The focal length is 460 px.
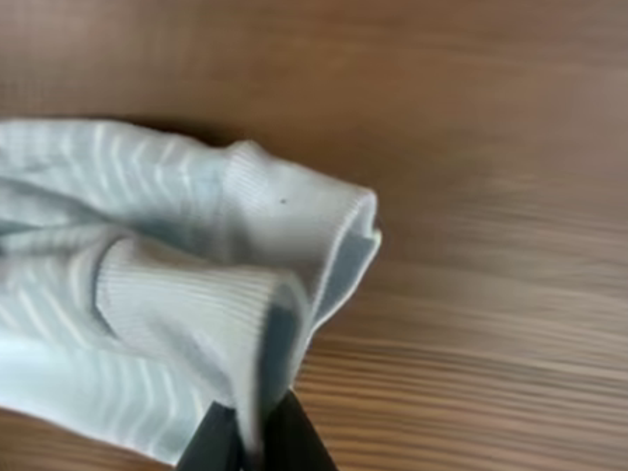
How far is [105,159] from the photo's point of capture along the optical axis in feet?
0.429

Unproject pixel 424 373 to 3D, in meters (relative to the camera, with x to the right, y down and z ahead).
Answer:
(0.039, 0.050, 0.170)

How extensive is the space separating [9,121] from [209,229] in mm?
71

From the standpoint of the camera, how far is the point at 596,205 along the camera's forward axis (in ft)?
0.444

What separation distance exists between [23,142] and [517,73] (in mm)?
141

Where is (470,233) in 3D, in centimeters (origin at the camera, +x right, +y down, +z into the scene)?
(4.6, -0.1, 14.2)

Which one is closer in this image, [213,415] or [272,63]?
[213,415]

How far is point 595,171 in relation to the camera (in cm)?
13.1

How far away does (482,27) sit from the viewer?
0.115 m

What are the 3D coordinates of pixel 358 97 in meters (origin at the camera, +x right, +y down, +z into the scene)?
(0.011, -0.037, 0.124)

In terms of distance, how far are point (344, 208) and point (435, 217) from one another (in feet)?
0.091

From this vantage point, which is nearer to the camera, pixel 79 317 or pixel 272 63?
pixel 272 63

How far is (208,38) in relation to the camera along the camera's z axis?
11.8 centimetres

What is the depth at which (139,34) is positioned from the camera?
118mm

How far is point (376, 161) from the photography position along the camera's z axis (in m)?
0.132

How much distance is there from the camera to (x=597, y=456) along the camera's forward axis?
0.604ft

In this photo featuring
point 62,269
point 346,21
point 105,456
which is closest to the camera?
point 346,21

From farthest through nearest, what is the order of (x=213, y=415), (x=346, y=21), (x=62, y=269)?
(x=62, y=269), (x=346, y=21), (x=213, y=415)

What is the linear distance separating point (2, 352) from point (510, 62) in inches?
7.85

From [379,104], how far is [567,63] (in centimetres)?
4.5

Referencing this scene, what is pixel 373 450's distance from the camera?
7.58 inches

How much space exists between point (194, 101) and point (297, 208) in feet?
0.139
